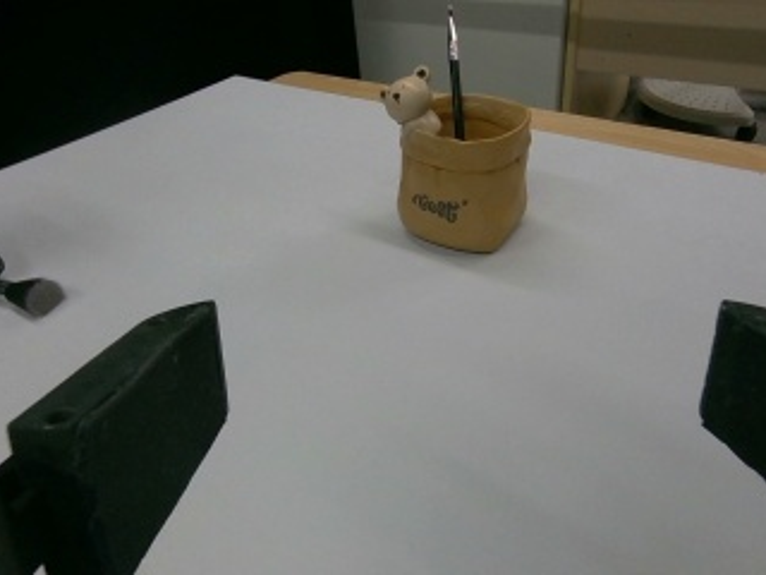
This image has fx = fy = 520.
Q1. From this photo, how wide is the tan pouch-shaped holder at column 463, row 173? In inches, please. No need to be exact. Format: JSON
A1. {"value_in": 3}

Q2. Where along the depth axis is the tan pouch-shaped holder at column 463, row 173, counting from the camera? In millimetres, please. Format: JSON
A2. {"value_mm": 294}

